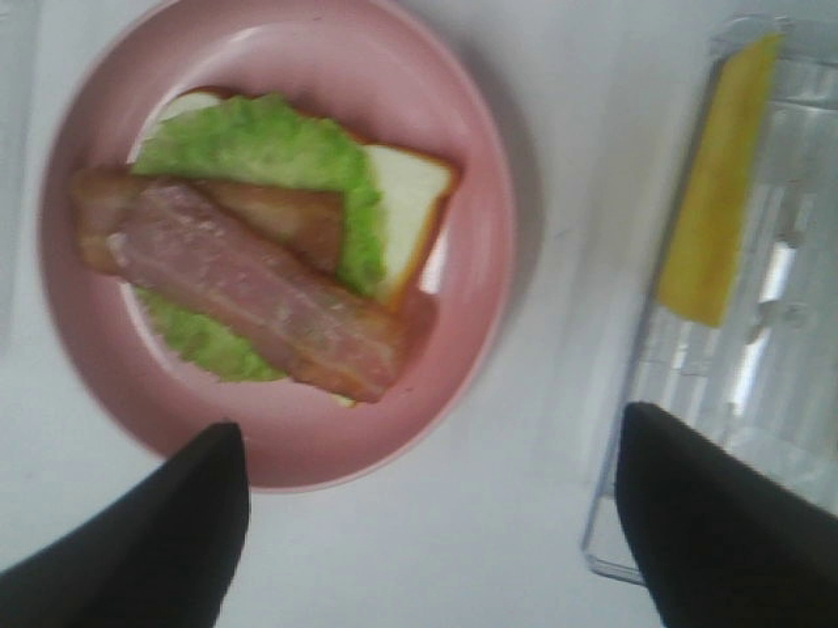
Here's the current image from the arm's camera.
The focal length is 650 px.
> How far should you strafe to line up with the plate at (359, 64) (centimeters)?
2.1 centimeters to the left
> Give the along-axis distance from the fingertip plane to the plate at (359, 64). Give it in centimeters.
about 18.0 centimeters
